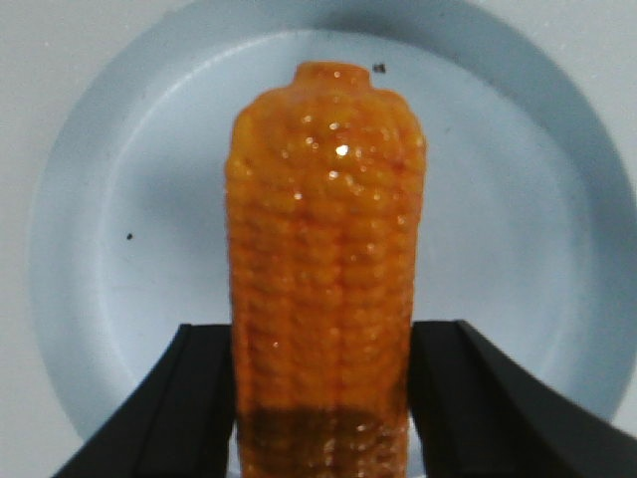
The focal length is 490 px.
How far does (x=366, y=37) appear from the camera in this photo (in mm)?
154

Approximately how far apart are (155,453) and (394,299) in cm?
5.1

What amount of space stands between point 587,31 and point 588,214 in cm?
5.6

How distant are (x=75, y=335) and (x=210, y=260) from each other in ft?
0.171

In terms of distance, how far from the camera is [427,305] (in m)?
0.163

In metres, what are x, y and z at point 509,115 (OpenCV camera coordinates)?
(0.060, -0.035, 0.154)

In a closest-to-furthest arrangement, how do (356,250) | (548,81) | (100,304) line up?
1. (356,250)
2. (548,81)
3. (100,304)

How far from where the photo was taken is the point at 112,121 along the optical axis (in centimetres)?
15.9

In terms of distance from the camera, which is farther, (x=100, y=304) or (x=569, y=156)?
(x=100, y=304)

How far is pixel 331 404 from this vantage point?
0.099m

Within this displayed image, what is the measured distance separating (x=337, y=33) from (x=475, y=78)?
0.148 feet

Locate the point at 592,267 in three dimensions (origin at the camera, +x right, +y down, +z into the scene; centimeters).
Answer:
(8.5, 1.2, 15.1)

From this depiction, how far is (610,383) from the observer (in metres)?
0.153

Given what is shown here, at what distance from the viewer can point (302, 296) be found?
0.095m

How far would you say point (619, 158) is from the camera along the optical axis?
0.140 m

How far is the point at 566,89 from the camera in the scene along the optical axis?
0.457ft

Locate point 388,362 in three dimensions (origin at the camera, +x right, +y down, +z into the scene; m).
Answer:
(0.015, 0.028, 0.102)

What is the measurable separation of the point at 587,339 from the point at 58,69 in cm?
19.3

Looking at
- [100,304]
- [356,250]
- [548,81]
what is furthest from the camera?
[100,304]

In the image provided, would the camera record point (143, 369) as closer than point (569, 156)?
No

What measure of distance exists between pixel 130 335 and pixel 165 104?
8.0 centimetres

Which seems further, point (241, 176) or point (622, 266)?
point (622, 266)

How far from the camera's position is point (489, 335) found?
0.532 ft
